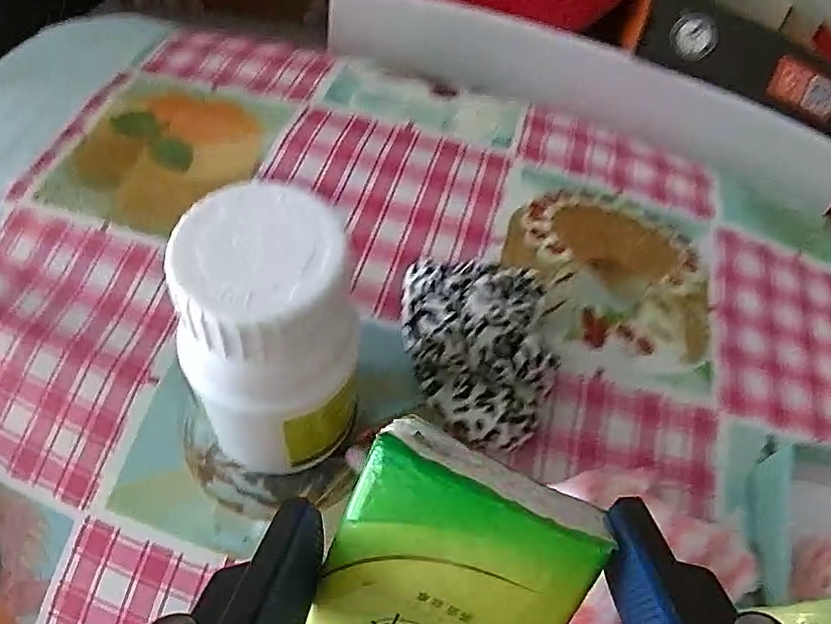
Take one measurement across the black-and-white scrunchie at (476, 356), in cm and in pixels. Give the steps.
Actual size ≈ 6.1 cm
Edges: (407, 353), (561, 361)
Size in pixels = √((561 - 407)² + (361 - 353)²) = 154 px
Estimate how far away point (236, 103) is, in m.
0.321
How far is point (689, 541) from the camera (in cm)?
20.8
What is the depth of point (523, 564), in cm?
10.1
